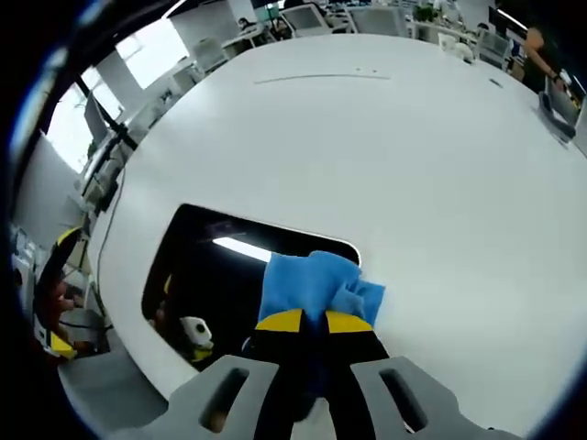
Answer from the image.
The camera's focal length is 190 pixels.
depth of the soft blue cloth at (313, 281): 11.0cm
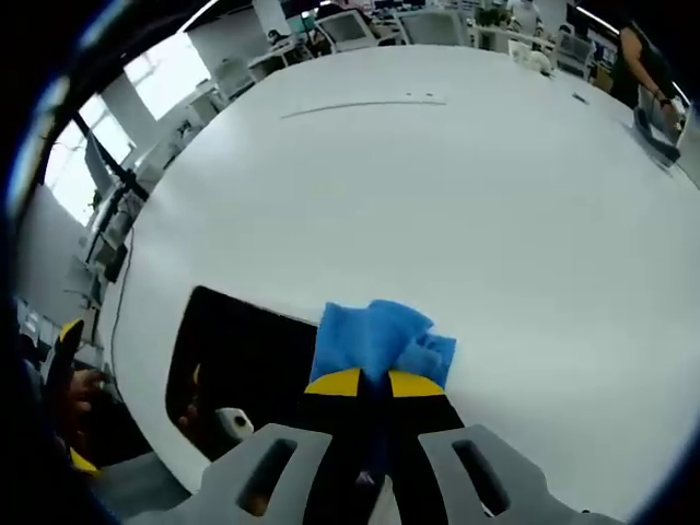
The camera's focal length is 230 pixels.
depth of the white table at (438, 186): 18.8cm
